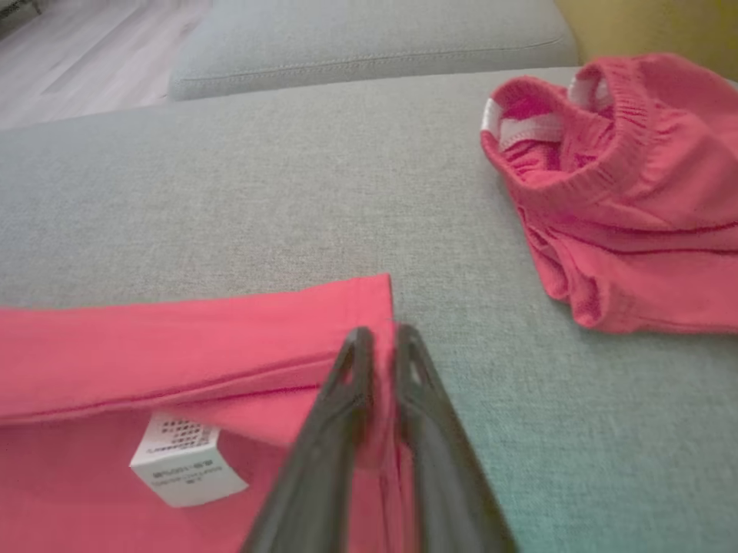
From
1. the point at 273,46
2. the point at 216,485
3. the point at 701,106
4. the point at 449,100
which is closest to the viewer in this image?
the point at 216,485

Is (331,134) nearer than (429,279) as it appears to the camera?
No

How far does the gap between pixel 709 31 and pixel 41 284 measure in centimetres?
60.8

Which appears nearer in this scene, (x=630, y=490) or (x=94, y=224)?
(x=630, y=490)

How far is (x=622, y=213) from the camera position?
156mm

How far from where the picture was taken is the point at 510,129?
0.224 meters

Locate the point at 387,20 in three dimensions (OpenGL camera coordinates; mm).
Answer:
(22, 316, -485)

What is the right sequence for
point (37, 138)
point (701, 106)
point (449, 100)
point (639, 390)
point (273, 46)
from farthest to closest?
point (273, 46) > point (37, 138) > point (449, 100) > point (701, 106) > point (639, 390)

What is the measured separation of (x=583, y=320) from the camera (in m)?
0.153

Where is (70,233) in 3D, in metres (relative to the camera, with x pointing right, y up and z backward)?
(-0.179, 0.026, -0.228)

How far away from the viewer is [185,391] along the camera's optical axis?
11.3 cm

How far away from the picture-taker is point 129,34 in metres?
1.773

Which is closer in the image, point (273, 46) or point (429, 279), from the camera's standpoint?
point (429, 279)

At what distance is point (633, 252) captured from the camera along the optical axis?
17.2 centimetres

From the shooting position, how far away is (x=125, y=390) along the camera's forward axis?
4.55 inches

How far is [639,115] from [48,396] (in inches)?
9.70

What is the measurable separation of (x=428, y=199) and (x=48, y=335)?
184 mm

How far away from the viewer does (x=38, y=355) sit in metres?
0.134

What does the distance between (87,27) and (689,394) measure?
8.930 ft

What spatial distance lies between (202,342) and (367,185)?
0.139m

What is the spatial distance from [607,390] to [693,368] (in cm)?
3.9

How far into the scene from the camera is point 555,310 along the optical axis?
16.5 cm

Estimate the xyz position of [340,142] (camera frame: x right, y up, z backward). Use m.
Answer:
(-0.019, 0.090, -0.263)
